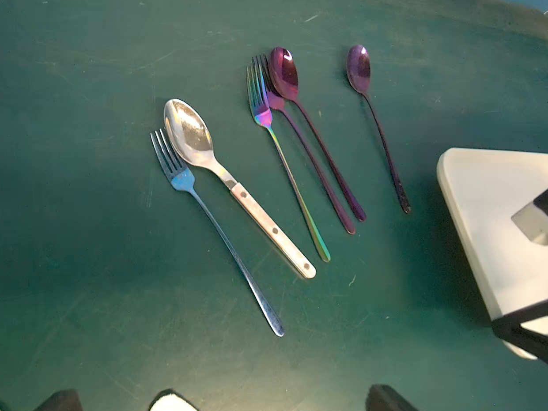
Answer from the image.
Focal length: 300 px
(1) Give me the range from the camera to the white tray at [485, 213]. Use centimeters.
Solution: 36.0 centimeters
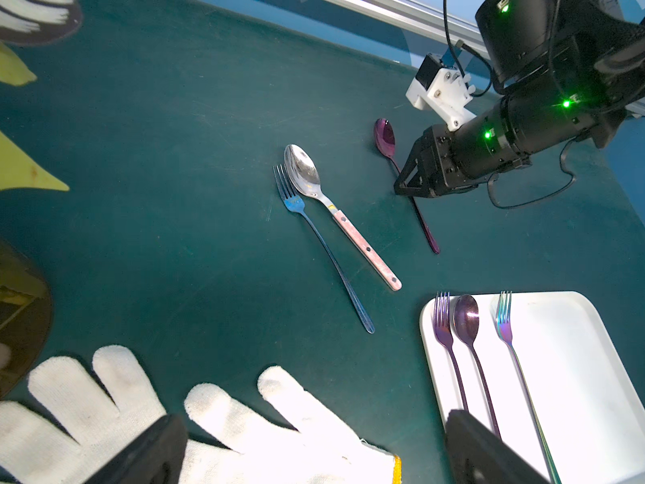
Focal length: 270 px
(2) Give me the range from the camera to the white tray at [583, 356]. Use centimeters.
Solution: 36.6 centimeters
